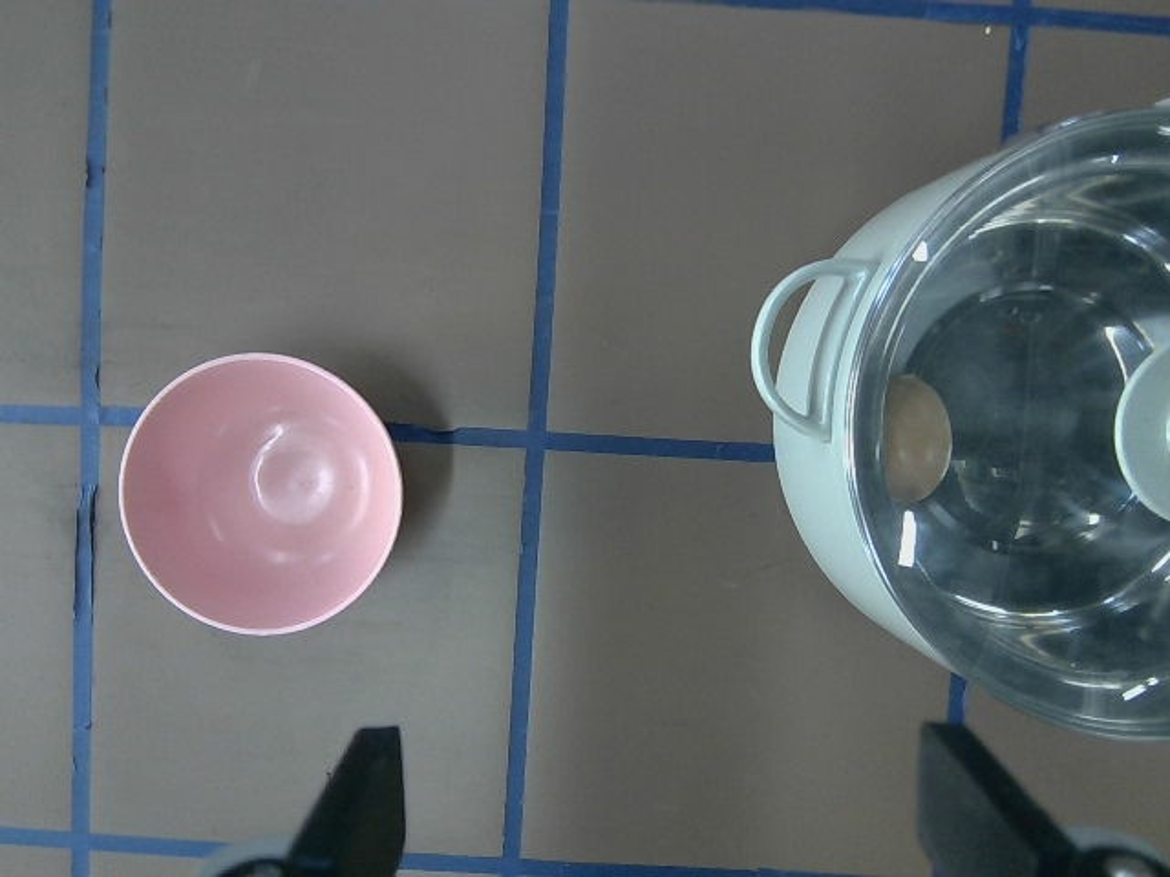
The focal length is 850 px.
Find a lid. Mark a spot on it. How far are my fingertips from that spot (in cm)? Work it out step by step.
Where the fingertips would meet: pixel (655, 744), depth: about 16.0 cm
Lid: pixel (1010, 428), depth: about 42.0 cm
Forward = object depth - fingertip depth = 42.0 - 16.0 = 26.0 cm
Right of the fingertips: about 19.5 cm
Down from the fingertips: about -6.3 cm
Total distance = sqrt(forward^2 + right^2 + down^2) = sqrt(26.0^2 + 19.5^2 + (-6.3)^2) = 33.1 cm
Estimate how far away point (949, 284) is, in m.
0.408
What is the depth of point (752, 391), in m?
0.456
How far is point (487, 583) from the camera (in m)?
0.461
